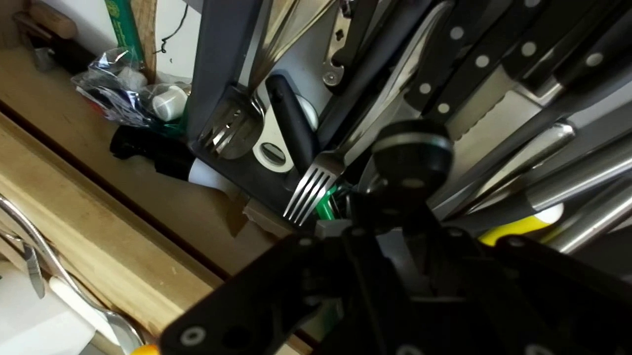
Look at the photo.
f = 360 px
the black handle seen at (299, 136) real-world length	0.08 metres
